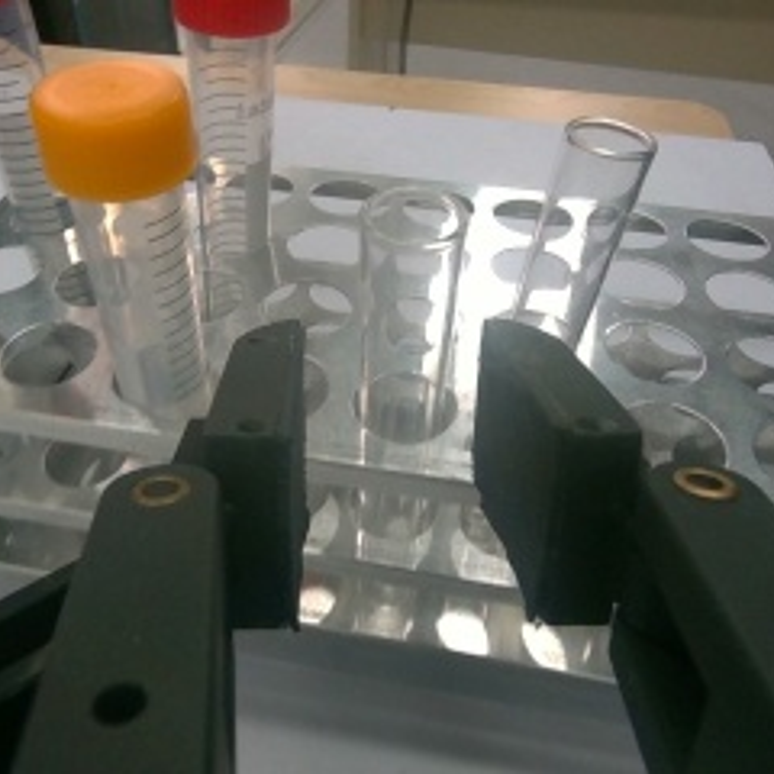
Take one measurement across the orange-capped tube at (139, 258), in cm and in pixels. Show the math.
Physical size ≈ 6.0 cm
Edge pixels: (100, 61), (173, 425)
Size in the image = √((173 - 100)² + (425 - 61)²) = 371 px
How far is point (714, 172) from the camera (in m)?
0.342
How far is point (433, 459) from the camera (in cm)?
11.9
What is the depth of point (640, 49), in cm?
135.6
